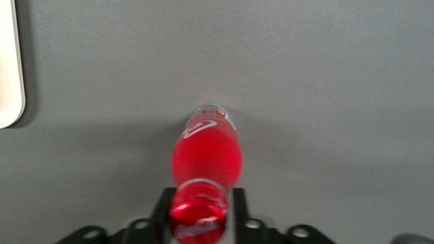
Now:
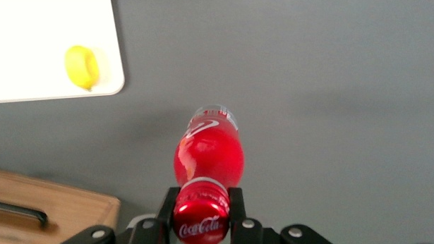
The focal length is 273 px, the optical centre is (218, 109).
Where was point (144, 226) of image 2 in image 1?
on the gripper
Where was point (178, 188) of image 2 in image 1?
on the gripper
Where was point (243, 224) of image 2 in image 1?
on the gripper
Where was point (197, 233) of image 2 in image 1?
moved
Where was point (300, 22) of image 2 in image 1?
[348, 28]
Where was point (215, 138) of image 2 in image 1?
moved
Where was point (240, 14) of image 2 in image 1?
[241, 2]
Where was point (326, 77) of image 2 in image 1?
[387, 131]
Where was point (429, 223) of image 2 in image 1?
out of view
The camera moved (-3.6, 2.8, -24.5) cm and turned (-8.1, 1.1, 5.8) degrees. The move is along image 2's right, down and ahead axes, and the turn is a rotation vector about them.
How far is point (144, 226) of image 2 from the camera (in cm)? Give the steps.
In image 1: it moves with the camera, so can't triangulate
Estimated depth ~ 10.7 cm
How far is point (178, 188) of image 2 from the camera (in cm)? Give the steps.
In image 1: it moves with the camera, so can't triangulate
Estimated depth ~ 15.1 cm
